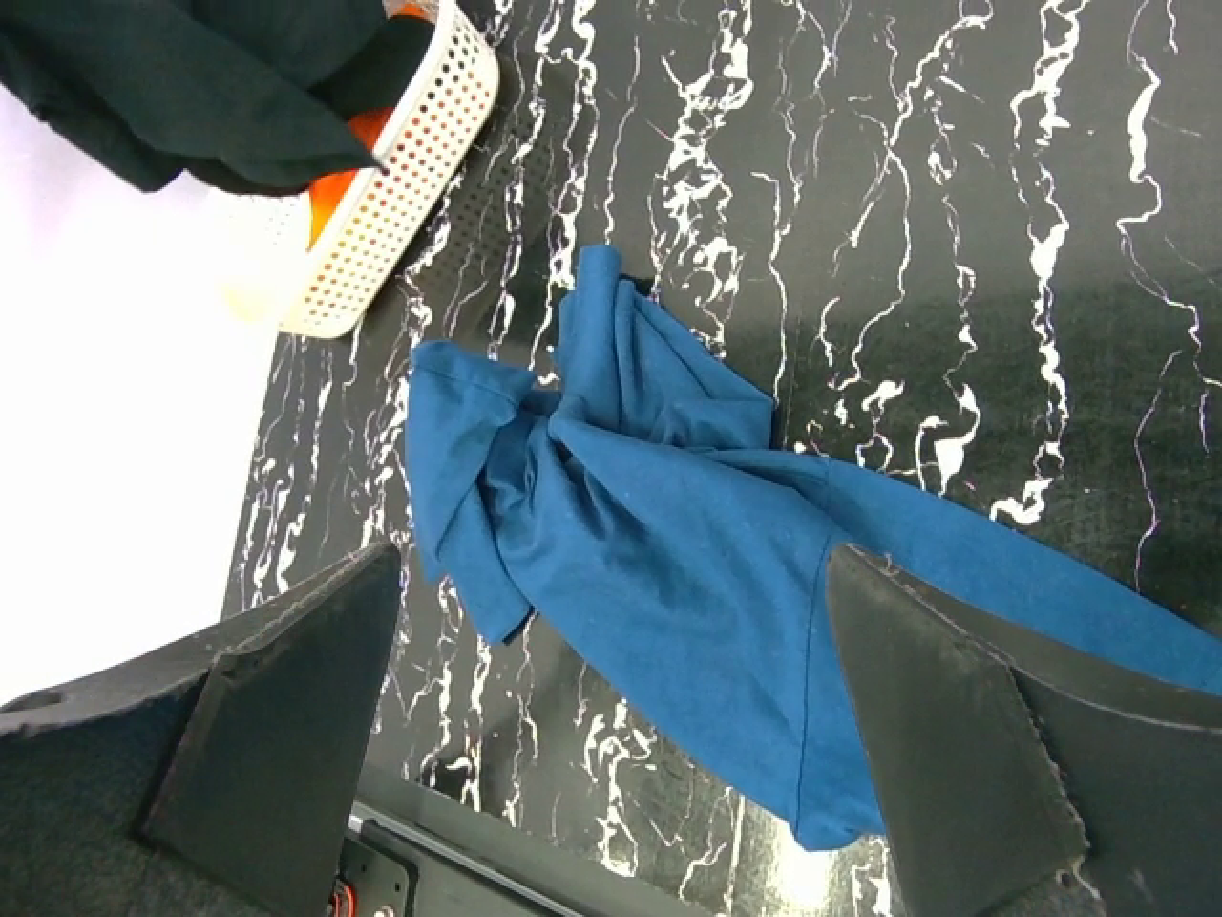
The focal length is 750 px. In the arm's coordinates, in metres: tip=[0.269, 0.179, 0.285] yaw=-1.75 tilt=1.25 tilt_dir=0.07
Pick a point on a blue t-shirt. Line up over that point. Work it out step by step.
Blue t-shirt: pixel (669, 554)
Where the gripper would land: (952, 636)
Error right in the image ≈ -0.132 m
Error up in the image ≈ 0.049 m
Image right, in the arm's axes = (cos(yaw), sin(yaw)) = (cos(-1.75), sin(-1.75)) = (-0.178, -0.984)
Image up, in the arm's axes = (-sin(yaw), cos(yaw)) = (0.984, -0.178)
Move = error right × image right + error up × image up = -0.132 × (-0.178, -0.984) + 0.049 × (0.984, -0.178) = (0.072, 0.121) m
Target = tip + move = (0.269, 0.179) + (0.072, 0.121) = (0.341, 0.300) m
Distance to move = √(0.072² + 0.121²) = 0.141 m
Lined up already (within 0.02 m)? 0.141 ≥ 0.02, so no
